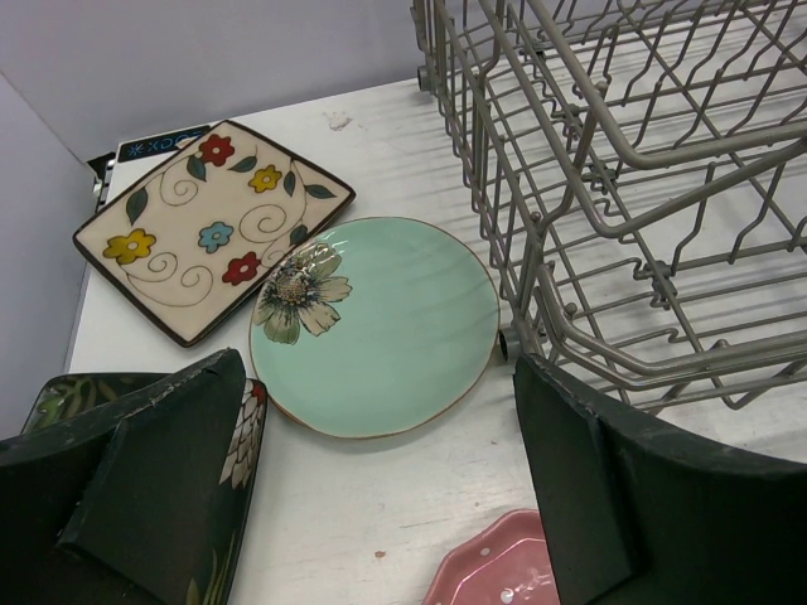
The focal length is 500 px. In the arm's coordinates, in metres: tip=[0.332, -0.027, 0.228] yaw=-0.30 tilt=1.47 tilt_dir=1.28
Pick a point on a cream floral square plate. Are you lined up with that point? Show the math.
Cream floral square plate: at (192, 238)
Spot straight below the gripper: (423, 511)
Offset right in the picture ~ -0.216 m
Offset up in the picture ~ 0.252 m
Picture right, in the arm's axes = (cos(yaw), sin(yaw)) = (cos(-0.30), sin(-0.30)) = (0.955, -0.296)
Picture up, in the arm's axes = (-sin(yaw), cos(yaw)) = (0.296, 0.955)
Move = offset right * picture right + offset up * picture up = -0.216 * (0.955, -0.296) + 0.252 * (0.296, 0.955) = (-0.132, 0.305) m
New position = tip + move = (0.332, -0.027) + (-0.132, 0.305) = (0.200, 0.278) m
Distance to move = sqrt((-0.132)**2 + 0.305**2) = 0.332 m
Lined up (within 0.02 m)? 0.332 >= 0.02, so no
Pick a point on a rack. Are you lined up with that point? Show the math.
Rack: at (648, 261)
Spot straight below the gripper: (423, 511)
Offset right in the picture ~ 0.182 m
Offset up in the picture ~ 0.173 m
Picture right, in the arm's axes = (cos(yaw), sin(yaw)) = (cos(-0.30), sin(-0.30)) = (0.955, -0.296)
Picture up, in the arm's axes = (-sin(yaw), cos(yaw)) = (0.296, 0.955)
Move = offset right * picture right + offset up * picture up = 0.182 * (0.955, -0.296) + 0.173 * (0.296, 0.955) = (0.225, 0.111) m
New position = tip + move = (0.332, -0.027) + (0.225, 0.111) = (0.557, 0.084) m
Distance to move = sqrt(0.225**2 + 0.111**2) = 0.251 m
Lined up (within 0.02 m)? 0.251 >= 0.02, so no
